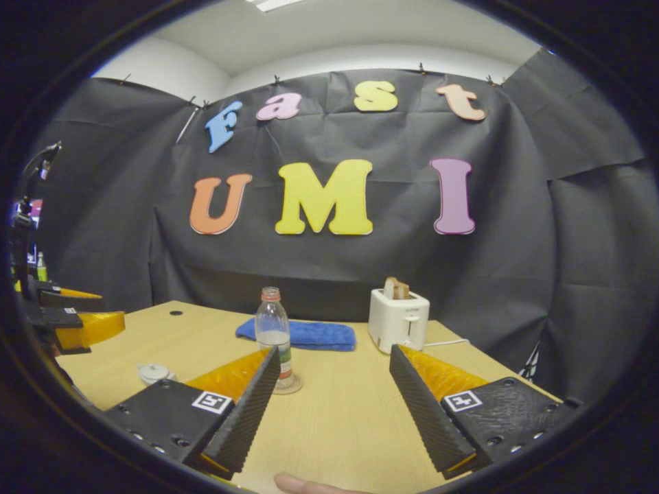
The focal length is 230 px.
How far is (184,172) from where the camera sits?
0.989 metres

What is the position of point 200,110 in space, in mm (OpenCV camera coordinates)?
(-937, -1122, 1064)

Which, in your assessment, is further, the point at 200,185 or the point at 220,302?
the point at 200,185

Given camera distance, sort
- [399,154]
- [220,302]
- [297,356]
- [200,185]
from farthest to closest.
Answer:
[200,185]
[220,302]
[399,154]
[297,356]

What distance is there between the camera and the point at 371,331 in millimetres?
617

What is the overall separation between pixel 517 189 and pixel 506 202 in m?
0.088

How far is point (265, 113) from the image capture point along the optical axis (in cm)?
94.2

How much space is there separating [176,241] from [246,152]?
0.607 meters

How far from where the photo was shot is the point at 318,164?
0.800 m

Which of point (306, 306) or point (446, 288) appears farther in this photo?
point (306, 306)

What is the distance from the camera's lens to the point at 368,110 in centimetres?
79.3

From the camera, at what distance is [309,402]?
293mm

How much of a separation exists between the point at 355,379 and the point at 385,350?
0.465 feet

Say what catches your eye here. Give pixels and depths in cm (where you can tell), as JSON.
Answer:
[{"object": "water bottle", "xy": [275, 335]}, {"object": "teapot", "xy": [155, 373]}, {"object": "blue towel", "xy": [307, 335], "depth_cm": 56.2}]

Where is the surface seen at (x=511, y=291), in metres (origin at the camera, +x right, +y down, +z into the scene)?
(0.628, 0.169, 0.550)

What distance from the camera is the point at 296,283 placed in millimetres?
768

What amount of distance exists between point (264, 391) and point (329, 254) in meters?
0.659

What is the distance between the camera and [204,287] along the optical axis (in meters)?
0.868
